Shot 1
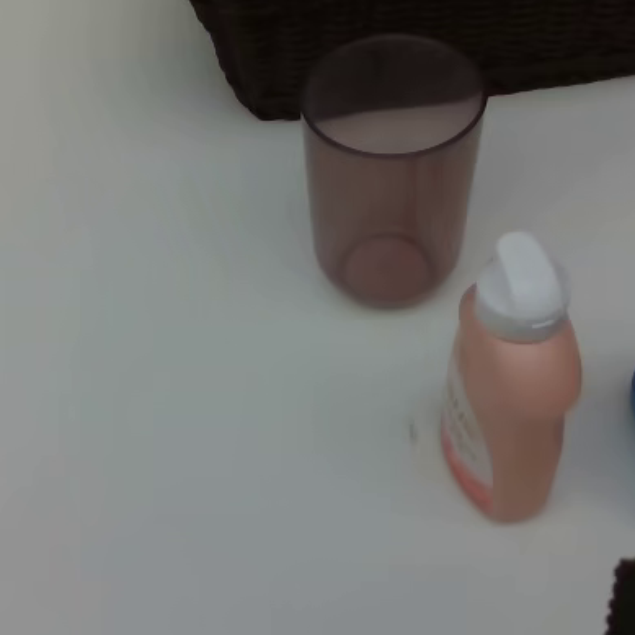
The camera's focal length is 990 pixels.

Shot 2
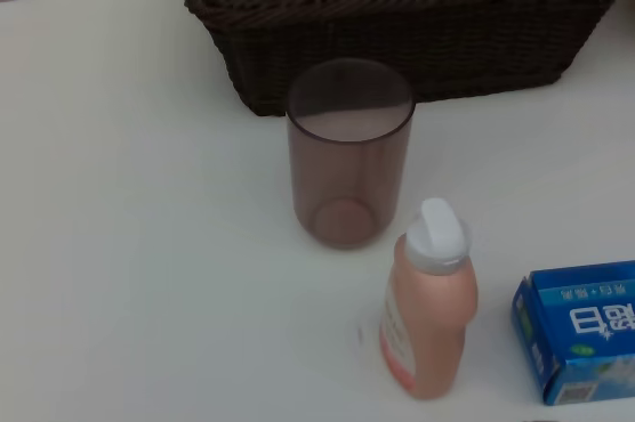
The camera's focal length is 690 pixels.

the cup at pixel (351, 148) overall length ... 0.116 metres
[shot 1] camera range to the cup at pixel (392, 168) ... 0.364 metres
